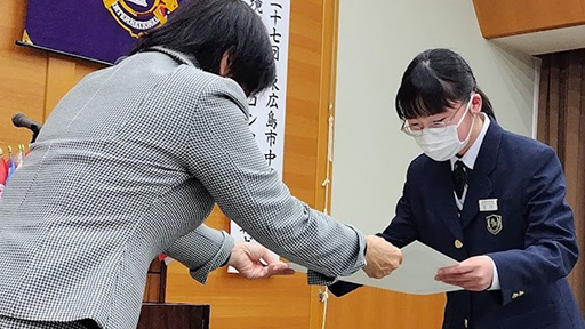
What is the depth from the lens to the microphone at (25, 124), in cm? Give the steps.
Edge pixels: (12, 115), (35, 139)
Real span across the view ≈ 9.0 cm
Apparent span = sqrt((35 - 12)^2 + (139 - 115)^2) = 33 px
Focal length ≈ 850 px
Depth = focal length * real span / apparent span = 850 * 9.0 / 33 = 231.8 cm
